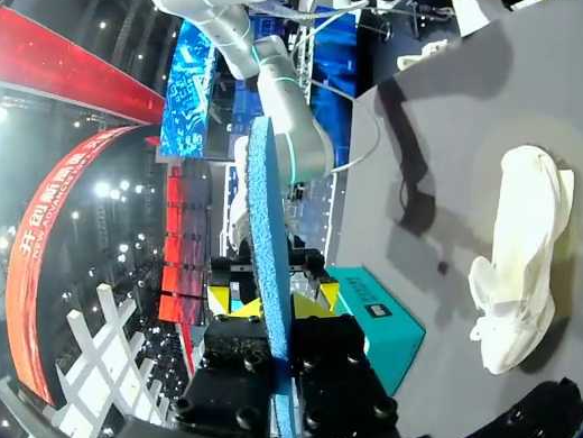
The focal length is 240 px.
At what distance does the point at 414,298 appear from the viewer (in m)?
0.466

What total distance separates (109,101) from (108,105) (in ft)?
0.315

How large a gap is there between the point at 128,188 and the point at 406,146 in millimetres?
6133

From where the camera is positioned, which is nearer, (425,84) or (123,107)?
(425,84)

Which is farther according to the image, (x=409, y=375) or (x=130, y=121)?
(x=130, y=121)

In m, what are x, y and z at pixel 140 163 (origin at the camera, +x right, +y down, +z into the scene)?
(-3.915, -1.385, 5.137)

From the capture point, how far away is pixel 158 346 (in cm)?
593.7

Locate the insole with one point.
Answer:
[264, 208]

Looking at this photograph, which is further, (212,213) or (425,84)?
(212,213)

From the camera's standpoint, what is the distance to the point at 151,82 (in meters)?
4.651

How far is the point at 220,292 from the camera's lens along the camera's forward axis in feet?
0.673

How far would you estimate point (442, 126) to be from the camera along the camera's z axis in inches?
15.41

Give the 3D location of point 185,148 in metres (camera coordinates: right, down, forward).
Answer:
(-1.024, -0.664, 2.057)

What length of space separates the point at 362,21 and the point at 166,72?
550.8cm

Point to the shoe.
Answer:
[523, 263]

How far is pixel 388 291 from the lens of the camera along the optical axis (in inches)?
22.97

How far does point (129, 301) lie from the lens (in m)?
4.769

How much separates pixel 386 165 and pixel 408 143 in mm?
124

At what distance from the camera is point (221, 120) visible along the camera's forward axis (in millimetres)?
2319
